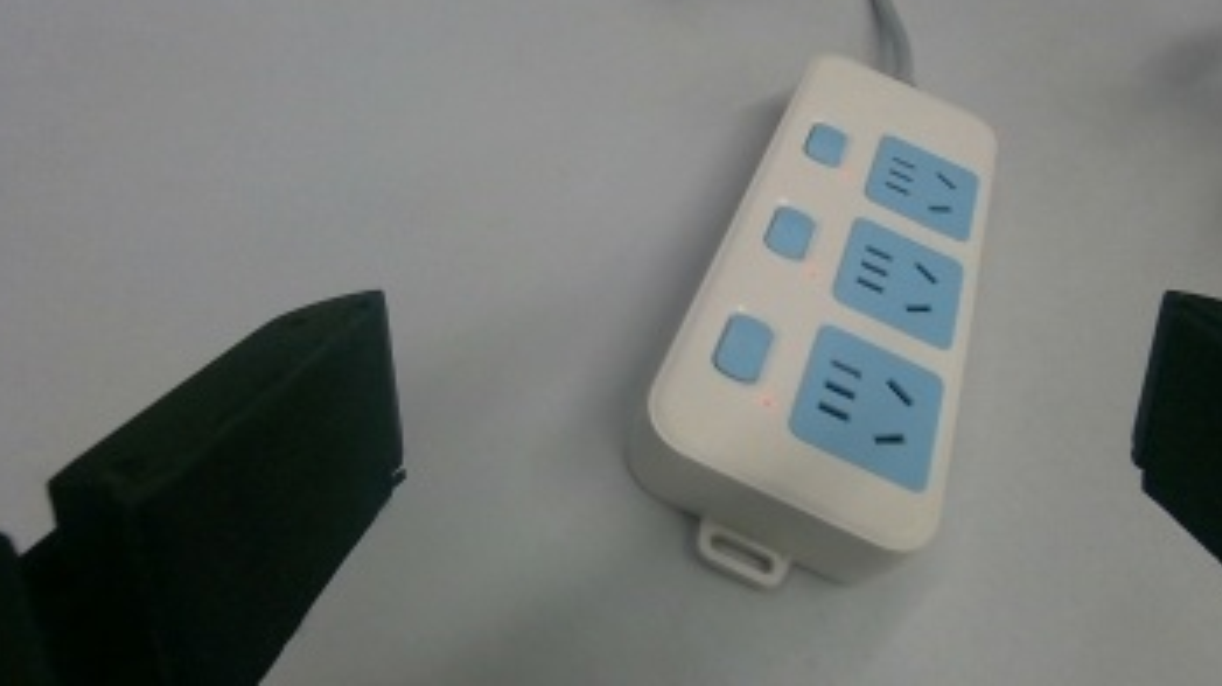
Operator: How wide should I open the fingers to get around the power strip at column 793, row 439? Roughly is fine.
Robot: 7 centimetres
